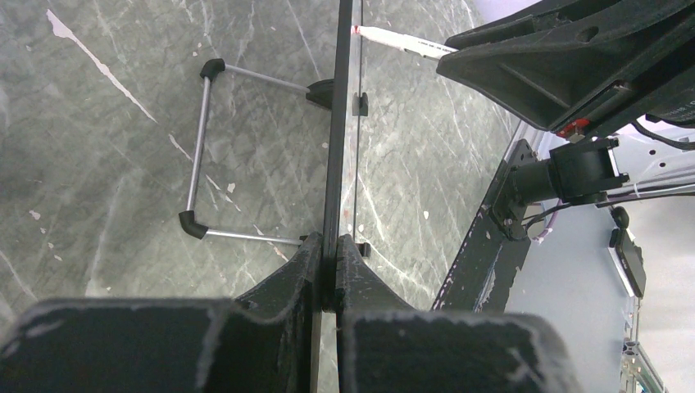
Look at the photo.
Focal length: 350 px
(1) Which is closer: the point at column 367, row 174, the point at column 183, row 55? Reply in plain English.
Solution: Out of the point at column 367, row 174 and the point at column 183, row 55, closest to the camera is the point at column 183, row 55.
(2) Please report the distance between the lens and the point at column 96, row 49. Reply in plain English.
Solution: The point at column 96, row 49 lies at roughly 10.2 inches from the camera.
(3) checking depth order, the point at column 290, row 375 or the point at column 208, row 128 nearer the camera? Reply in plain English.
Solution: Looking at the point at column 290, row 375 and the point at column 208, row 128, the camera sits closer to the point at column 290, row 375.
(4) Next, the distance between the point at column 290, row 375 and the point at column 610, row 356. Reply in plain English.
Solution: The actual distance between the point at column 290, row 375 and the point at column 610, row 356 is close to 33.4 inches.
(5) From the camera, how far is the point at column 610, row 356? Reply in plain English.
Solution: The point at column 610, row 356 sits 26.5 inches from the camera.
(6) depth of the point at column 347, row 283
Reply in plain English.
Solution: From the lens, the point at column 347, row 283 is about 3.6 inches away.
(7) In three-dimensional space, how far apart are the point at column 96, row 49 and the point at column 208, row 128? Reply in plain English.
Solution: As the crow flies, the point at column 96, row 49 to the point at column 208, row 128 is 3.7 inches.
